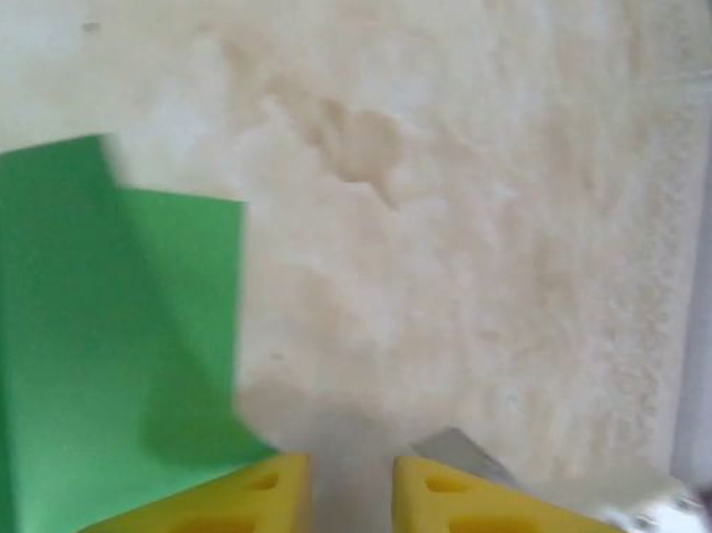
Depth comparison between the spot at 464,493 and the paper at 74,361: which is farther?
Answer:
the paper at 74,361
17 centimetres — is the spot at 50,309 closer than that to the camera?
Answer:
yes
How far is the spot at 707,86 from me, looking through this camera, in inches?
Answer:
about 25.5 inches
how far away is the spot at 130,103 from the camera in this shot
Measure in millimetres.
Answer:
about 118 millimetres
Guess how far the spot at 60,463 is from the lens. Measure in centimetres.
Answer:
about 10.7 centimetres
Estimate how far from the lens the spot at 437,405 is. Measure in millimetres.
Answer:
about 218 millimetres
